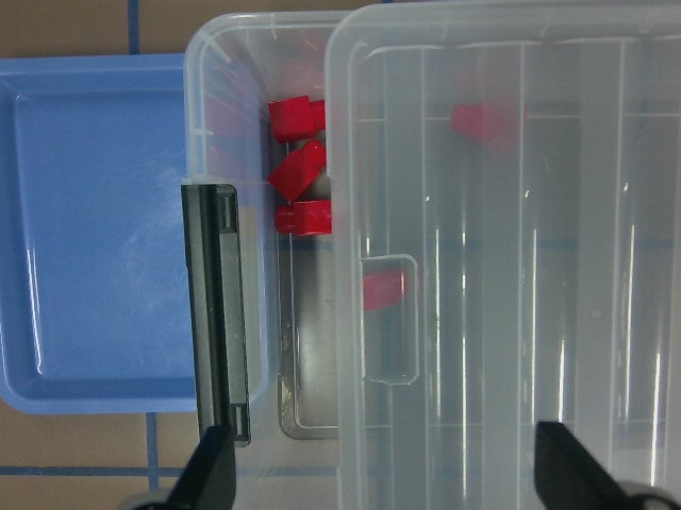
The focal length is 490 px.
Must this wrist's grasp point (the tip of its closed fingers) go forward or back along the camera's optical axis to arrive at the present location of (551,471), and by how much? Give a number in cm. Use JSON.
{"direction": "back", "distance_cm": 2.7}

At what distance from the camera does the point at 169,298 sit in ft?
1.59

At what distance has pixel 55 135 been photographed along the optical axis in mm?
469

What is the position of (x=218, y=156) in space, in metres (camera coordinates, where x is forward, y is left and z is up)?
(0.326, 0.082, 0.066)

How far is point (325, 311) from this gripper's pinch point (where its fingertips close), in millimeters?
326

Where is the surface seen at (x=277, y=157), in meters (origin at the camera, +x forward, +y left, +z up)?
(0.458, 0.061, 0.092)

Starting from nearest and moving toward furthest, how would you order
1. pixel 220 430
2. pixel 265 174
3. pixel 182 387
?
pixel 220 430 → pixel 265 174 → pixel 182 387

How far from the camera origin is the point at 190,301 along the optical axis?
31.2 cm

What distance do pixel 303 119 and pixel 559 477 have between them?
36.8cm

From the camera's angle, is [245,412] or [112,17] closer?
[245,412]

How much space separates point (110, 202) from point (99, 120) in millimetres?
78

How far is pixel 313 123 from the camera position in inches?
17.27

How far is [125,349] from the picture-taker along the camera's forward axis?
492mm

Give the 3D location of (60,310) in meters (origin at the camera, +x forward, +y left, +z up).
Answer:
(0.487, 0.280, -0.053)

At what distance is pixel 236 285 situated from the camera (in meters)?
0.32

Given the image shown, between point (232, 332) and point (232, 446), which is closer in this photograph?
point (232, 446)

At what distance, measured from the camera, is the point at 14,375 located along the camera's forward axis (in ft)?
1.55

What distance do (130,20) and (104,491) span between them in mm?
470

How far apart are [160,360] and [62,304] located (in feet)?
0.36

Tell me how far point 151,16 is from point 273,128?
0.16 meters

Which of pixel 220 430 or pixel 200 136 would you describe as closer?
pixel 220 430

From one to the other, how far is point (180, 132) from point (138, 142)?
0.135ft

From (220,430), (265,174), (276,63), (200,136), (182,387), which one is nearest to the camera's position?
(220,430)

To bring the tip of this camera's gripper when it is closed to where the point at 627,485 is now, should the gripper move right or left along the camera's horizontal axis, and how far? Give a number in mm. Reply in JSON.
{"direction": "right", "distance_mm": 161}

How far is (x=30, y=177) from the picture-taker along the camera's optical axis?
47.3 centimetres

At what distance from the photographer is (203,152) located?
30.7cm

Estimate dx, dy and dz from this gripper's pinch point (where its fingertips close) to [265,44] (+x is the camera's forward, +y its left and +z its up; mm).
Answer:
(162, 63, 197)
